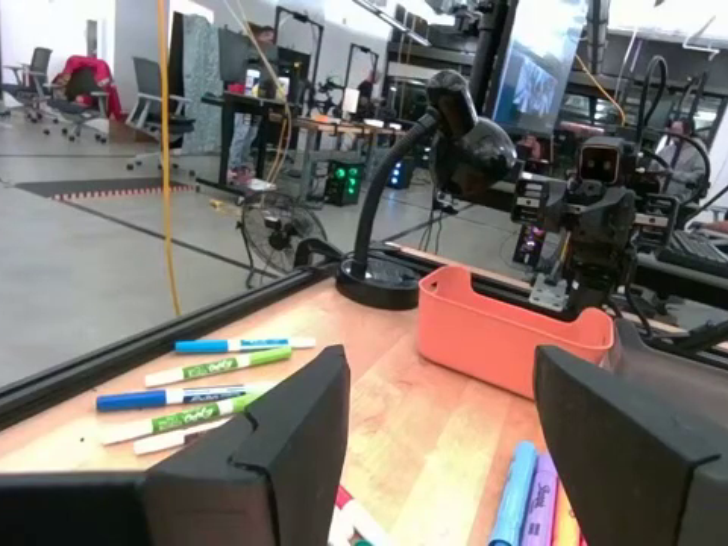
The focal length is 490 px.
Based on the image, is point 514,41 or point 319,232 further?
point 319,232

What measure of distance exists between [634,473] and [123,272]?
3.019 meters

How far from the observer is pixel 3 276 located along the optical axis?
2457 mm

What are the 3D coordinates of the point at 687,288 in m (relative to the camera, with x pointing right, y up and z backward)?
(0.669, -0.033, -0.970)

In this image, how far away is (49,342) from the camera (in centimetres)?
199.4

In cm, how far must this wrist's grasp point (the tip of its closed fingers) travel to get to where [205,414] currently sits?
31.1

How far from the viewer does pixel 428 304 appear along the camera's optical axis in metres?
0.507

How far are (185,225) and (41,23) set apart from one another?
11.937 ft

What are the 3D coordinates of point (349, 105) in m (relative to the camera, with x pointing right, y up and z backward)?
(-0.138, 1.683, -4.963)

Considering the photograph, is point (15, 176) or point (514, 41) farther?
point (15, 176)

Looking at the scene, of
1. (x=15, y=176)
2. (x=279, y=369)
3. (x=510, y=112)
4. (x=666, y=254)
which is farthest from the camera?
(x=15, y=176)

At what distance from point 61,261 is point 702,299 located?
2.945m

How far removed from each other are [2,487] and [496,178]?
0.701m

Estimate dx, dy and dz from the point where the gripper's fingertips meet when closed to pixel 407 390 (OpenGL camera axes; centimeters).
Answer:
(2.6, -9.3, -36.4)

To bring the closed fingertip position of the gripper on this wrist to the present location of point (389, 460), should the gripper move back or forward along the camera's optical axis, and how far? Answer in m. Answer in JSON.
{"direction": "forward", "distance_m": 0.264}

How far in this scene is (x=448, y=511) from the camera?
0.330 m

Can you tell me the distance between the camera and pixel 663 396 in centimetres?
53.3

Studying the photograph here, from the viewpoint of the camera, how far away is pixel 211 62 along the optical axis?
16.519ft

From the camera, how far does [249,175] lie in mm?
5067

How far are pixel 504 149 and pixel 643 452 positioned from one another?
66.9cm

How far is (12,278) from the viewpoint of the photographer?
8.056 feet

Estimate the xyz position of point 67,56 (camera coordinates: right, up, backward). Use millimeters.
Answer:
(-3357, 2454, -5752)

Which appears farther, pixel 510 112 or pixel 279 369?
pixel 510 112

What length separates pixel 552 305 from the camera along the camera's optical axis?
2.387 feet

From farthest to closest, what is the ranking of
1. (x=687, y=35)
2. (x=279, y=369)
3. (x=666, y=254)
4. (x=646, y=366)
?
(x=687, y=35), (x=666, y=254), (x=646, y=366), (x=279, y=369)

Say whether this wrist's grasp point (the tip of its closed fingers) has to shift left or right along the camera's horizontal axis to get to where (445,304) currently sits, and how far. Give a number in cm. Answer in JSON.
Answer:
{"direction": "right", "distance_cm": 6.7}

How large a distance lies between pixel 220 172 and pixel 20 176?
5.357 ft
